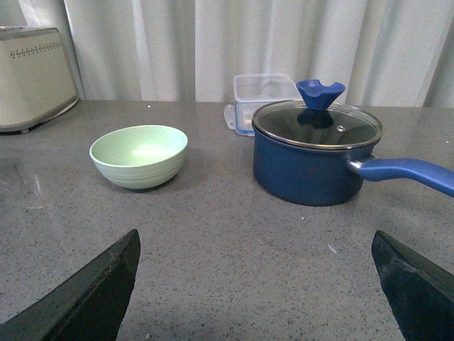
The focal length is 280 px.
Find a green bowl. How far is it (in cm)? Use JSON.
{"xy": [140, 156], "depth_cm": 44.8}
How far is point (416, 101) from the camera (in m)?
0.71
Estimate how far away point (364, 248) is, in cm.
29.7
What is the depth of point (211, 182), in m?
0.41
